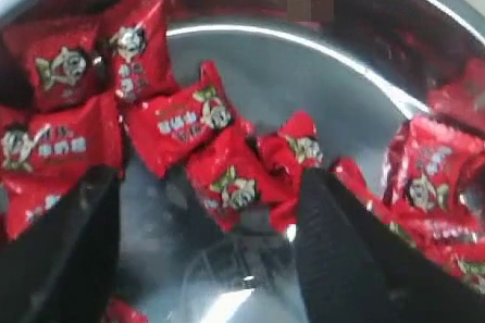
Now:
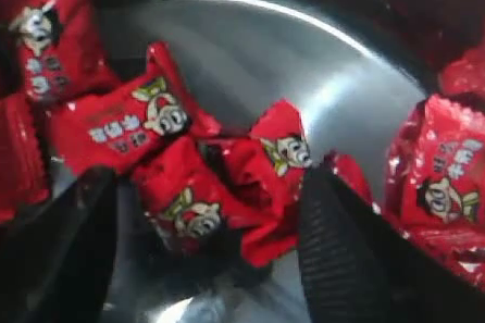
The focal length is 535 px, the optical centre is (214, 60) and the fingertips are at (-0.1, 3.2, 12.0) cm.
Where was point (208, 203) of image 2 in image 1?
[247, 179]
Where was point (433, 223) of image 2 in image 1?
[416, 213]
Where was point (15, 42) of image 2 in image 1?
[112, 53]
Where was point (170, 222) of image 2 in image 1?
[218, 193]
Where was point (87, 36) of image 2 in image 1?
[162, 51]
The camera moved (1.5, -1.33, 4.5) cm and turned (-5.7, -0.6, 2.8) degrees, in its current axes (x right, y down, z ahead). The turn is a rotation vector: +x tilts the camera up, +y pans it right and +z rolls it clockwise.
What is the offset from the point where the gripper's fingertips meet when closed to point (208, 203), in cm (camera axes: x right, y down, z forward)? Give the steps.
Same point in image 1: (247, 179)
Lens distortion: small
Corrected for the turn = (247, 179) rotated by (5.7, 0.6, -2.8) degrees = (256, 122)
Shift in y = 122 - 203 = -81 px
Pixels from centre = 122 - 60 = 62 px
Depth = (focal length * move down - pixels from centre * move ahead) / shift = (535 * (-1.33) - 62 * 4.5) / (-81) = (-711.55 - 279) / (-81) = -990.55 / (-81) = 12.2 cm
Right of the camera = (x - centre x) * depth / focal length = (208 - 214) * 12.2 / 535 = -0.1 cm
Down from the camera = (y - centre y) * depth / focal length = (203 - 60) * 12.2 / 535 = 3.3 cm
From the fingertips = (right, down, depth) - fingertips = (-0.1, 3.3, 12.2) - (-0.1, 3.2, 12.0) = (0.0, 0.1, 0.2) cm
If I closed now, would that point be between the fingertips? yes
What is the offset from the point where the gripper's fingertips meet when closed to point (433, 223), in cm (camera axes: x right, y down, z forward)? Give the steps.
Same point in image 1: (416, 213)
Lens distortion: small
Corrected for the turn = (416, 213) rotated by (5.7, 0.6, -2.8) degrees = (424, 147)
Shift in y = 147 - 223 = -76 px
Pixels from centre = 147 - 60 = 87 px
Depth = (focal length * move down - pixels from centre * move ahead) / shift = (535 * (-1.33) - 87 * 4.5) / (-76) = (-711.55 - 391.5) / (-76) = -1103.05 / (-76) = 14.5 cm
Right of the camera = (x - centre x) * depth / focal length = (433 - 214) * 14.5 / 535 = 5.9 cm
Down from the camera = (y - centre y) * depth / focal length = (223 - 60) * 14.5 / 535 = 4.4 cm
From the fingertips = (right, down, depth) - fingertips = (5.9, 4.4, 14.5) - (-0.1, 3.2, 12.0) = (6.0, 1.2, 2.5) cm
If I closed now, would that point be between the fingertips? no
